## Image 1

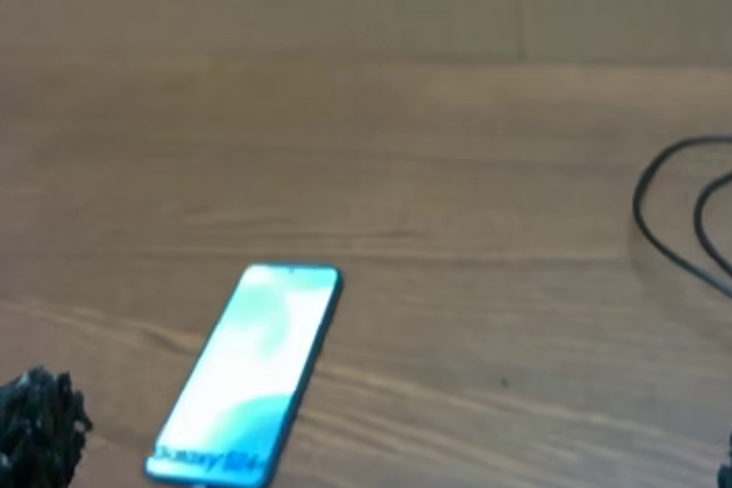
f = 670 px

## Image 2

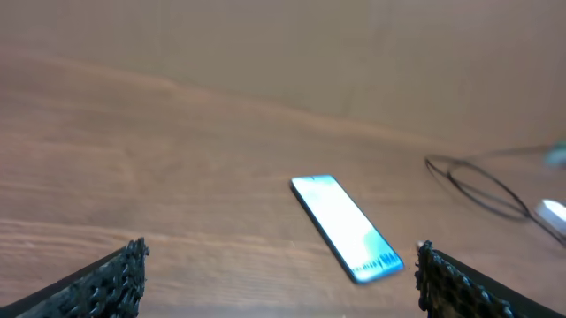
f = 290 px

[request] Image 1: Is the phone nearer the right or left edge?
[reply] Left
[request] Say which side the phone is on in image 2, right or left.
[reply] Right
